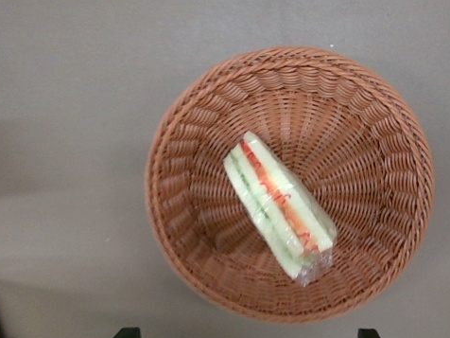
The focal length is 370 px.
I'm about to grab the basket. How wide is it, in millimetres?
286

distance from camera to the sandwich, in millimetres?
334

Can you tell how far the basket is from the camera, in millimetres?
419

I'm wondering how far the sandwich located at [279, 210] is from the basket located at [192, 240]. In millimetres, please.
135

